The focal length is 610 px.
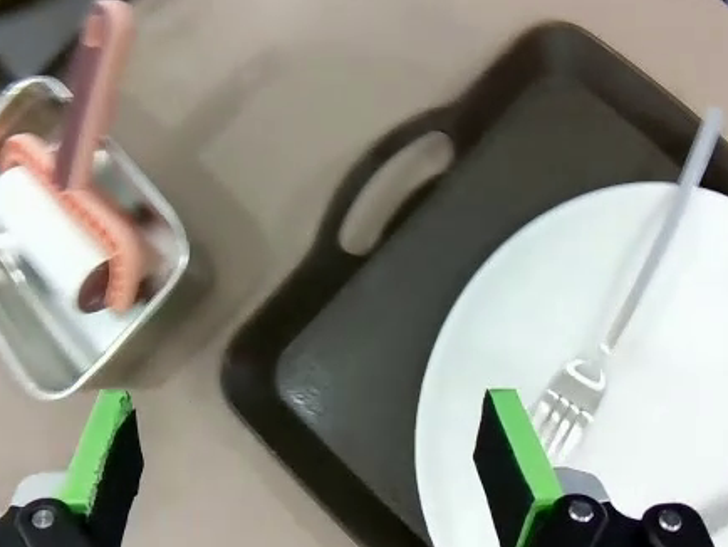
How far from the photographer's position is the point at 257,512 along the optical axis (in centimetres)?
31.8

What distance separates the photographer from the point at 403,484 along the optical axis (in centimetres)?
31.0

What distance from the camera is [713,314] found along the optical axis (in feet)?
0.950

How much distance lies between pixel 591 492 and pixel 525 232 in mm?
213

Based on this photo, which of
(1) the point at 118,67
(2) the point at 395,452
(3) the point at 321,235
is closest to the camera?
(1) the point at 118,67

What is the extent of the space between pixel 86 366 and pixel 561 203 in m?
0.297

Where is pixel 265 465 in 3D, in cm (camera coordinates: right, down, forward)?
(-5.3, 10.7, 32.3)

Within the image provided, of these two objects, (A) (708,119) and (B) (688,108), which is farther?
(B) (688,108)

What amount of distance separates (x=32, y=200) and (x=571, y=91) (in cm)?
33.0

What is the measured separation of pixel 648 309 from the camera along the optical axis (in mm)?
298

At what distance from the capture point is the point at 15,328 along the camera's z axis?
12.75 inches

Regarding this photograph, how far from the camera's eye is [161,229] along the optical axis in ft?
1.047

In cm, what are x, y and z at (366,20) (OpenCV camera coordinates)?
(0.3, -16.2, 37.0)

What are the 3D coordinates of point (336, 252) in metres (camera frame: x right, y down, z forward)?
(-0.015, -0.012, 0.338)

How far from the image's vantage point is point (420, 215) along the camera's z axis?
1.108ft

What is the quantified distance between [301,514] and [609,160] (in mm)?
264

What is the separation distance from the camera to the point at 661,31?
343 millimetres

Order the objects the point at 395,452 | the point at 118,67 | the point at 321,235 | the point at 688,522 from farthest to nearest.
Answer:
the point at 321,235
the point at 395,452
the point at 118,67
the point at 688,522

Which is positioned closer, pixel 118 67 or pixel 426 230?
pixel 118 67

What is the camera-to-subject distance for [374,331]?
328 millimetres

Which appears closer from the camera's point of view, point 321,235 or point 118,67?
point 118,67

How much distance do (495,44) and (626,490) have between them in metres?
0.268

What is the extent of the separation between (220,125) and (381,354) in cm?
17.5
